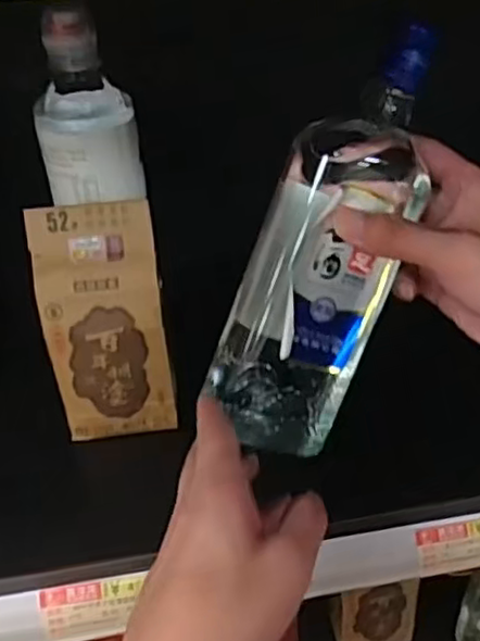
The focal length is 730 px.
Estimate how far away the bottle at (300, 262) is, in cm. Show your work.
Edge pixels: (414, 24), (256, 450)
True size ~ 24.4 cm
Size in the image = sqrt((414 - 256)**2 + (450 - 24)**2) = 454 px
Distance from the camera = focal length * true size / size in the image = 730 * 24.4 / 454 = 39.2 cm
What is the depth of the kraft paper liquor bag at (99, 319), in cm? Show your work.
Edge pixels: (85, 203), (118, 436)
True size ~ 14.2 cm
Size in the image = sqrt((118 - 85)**2 + (436 - 203)**2) = 235 px
Distance from the camera = focal length * true size / size in the image = 730 * 14.2 / 235 = 44.1 cm
